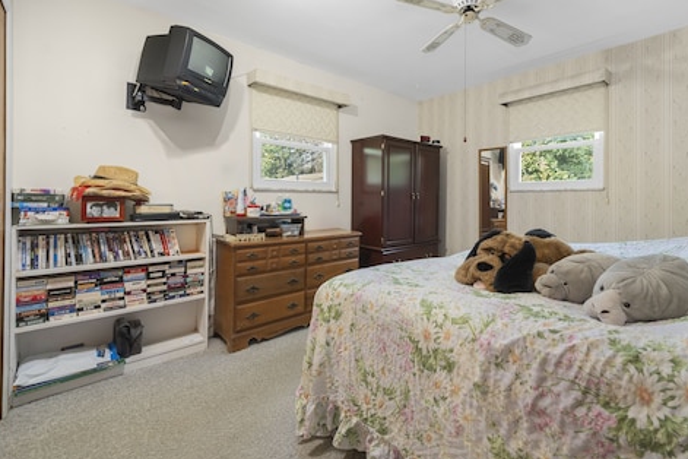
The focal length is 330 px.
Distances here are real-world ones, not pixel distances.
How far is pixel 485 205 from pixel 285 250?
242 cm

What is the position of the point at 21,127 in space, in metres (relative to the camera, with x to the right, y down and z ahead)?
(-2.01, -0.67, 2.43)

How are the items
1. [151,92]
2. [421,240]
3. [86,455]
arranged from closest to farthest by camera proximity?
[86,455] → [151,92] → [421,240]

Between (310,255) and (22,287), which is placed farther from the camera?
(310,255)

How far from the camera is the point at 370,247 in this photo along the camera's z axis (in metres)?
3.79

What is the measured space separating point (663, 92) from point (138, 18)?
434cm

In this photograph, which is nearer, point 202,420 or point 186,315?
point 202,420

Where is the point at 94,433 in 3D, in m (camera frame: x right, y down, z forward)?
(-1.20, 1.00, 1.95)

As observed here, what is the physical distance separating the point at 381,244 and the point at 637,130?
8.80 ft

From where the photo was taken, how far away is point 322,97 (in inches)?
138

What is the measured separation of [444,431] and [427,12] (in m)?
2.70

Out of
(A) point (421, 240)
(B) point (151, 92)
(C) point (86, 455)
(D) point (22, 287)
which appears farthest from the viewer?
(A) point (421, 240)

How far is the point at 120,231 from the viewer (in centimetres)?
264

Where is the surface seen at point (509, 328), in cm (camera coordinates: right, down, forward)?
(52, 30, 98)

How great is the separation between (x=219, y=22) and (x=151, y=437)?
2879 millimetres

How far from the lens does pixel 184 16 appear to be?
2772 mm

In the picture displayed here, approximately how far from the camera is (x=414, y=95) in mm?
4303

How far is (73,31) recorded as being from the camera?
8.26 feet

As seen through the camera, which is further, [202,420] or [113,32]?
[113,32]

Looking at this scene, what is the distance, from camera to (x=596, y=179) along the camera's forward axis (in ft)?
9.45

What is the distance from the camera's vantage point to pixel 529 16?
7.55ft

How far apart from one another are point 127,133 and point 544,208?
152 inches

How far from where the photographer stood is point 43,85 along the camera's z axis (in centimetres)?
247
